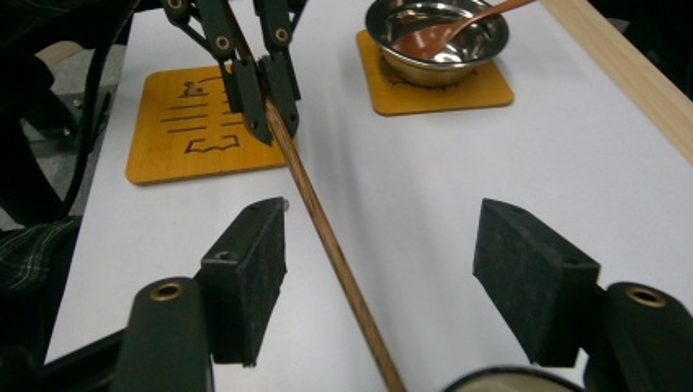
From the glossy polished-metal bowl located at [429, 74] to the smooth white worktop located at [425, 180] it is 10.6 centimetres.
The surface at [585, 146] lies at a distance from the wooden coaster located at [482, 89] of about 10.7 centimetres.
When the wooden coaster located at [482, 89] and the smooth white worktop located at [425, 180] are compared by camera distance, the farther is the wooden coaster.
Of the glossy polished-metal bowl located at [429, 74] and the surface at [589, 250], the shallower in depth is the surface at [589, 250].
